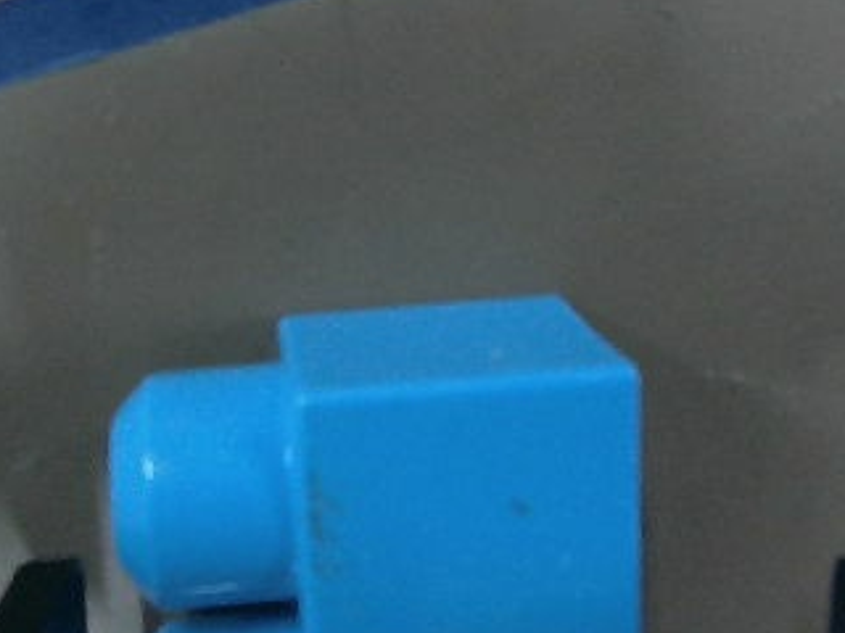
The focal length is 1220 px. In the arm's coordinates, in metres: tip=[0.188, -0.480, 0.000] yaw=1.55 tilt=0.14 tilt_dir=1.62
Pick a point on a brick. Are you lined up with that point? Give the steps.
Brick: pixel (418, 536)
Spot straight below the gripper: (466, 580)
Gap right in the picture ≈ -0.010 m
Gap up in the picture ≈ 0.018 m
Picture right, in the arm's axes = (cos(yaw), sin(yaw)) = (cos(1.55), sin(1.55)) = (0.021, 1.000)
Picture up, in the arm's axes = (-sin(yaw), cos(yaw)) = (-1.000, 0.021)
Move = gap right · picture right + gap up · picture up = -0.010 · (0.021, 1.000) + 0.018 · (-1.000, 0.021) = (-0.018, -0.010) m
Goal = tip + move = (0.188, -0.480) + (-0.018, -0.010) = (0.170, -0.490) m
Distance to move = √((-0.018)² + (-0.010)²) = 0.021 m
Lined up (within 0.02 m)? 0.021 ≥ 0.02, so no
